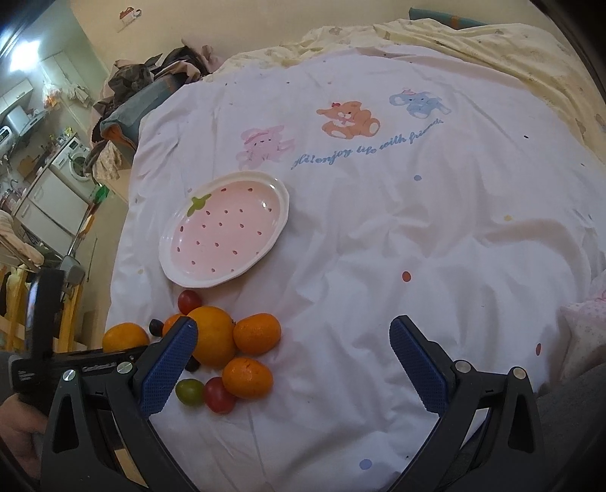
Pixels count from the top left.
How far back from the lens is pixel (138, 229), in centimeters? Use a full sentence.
The photo places pixel (138, 229) at a depth of 34.9 centimetres.
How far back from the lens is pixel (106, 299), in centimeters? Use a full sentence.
The photo places pixel (106, 299) at a depth of 105.3 centimetres.
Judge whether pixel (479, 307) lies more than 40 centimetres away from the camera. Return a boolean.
False
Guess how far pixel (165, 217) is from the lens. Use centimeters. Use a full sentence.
Pixel (165, 217) appears at a camera distance of 35.7 centimetres.
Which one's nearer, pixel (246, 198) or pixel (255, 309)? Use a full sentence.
The nearer to the camera, of pixel (246, 198) and pixel (255, 309), is pixel (255, 309).
